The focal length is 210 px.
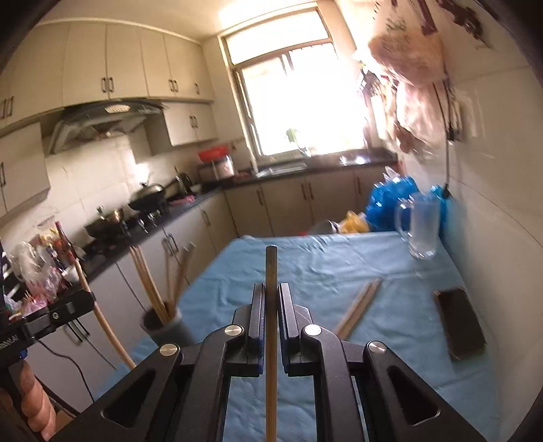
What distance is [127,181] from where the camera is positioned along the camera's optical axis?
1.402 metres

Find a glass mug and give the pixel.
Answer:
(420, 228)

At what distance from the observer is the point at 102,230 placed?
0.947 meters

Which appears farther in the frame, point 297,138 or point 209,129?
point 209,129

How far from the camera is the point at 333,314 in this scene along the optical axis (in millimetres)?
368

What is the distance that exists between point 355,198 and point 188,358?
5.093ft

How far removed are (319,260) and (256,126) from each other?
1988 millimetres

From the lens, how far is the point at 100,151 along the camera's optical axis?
1124mm

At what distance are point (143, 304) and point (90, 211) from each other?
81.2 centimetres

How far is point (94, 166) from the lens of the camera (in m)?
1.098

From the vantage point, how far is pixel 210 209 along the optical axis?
5.270 ft

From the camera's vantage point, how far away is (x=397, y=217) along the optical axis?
0.468 meters

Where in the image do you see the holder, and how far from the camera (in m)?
[168,327], 0.291 m

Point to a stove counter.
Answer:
(142, 221)

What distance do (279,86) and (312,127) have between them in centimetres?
58.0

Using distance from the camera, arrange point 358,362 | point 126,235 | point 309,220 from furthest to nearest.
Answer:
point 309,220
point 126,235
point 358,362

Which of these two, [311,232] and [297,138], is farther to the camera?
[297,138]

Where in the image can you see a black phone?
(462, 322)

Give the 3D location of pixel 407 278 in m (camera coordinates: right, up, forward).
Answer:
(0.313, -0.098, 0.382)

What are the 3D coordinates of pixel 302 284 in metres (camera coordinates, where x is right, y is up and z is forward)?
(0.082, -0.116, 0.473)

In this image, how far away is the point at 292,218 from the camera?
169.3 centimetres

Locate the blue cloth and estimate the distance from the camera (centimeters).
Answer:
(305, 265), 53.7 centimeters
